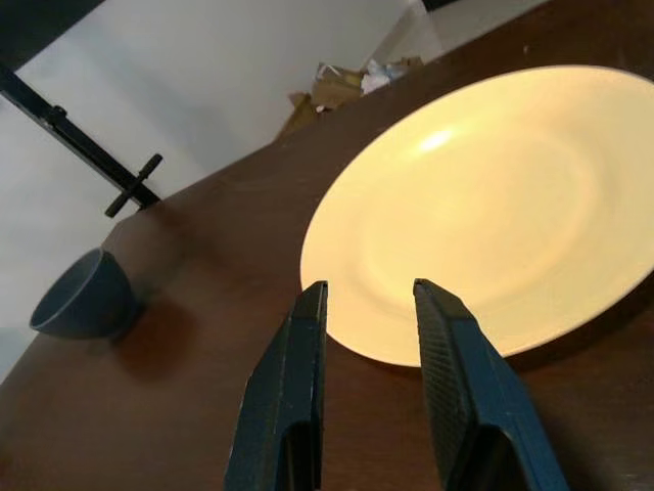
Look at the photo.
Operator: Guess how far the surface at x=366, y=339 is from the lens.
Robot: 199 mm
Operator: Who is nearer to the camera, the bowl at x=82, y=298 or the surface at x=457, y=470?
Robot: the surface at x=457, y=470
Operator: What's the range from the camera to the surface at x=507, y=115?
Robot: 262 mm
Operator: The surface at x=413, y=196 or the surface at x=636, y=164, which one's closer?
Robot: the surface at x=636, y=164
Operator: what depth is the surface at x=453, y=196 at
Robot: 250 mm
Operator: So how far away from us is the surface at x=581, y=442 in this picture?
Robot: 134 mm
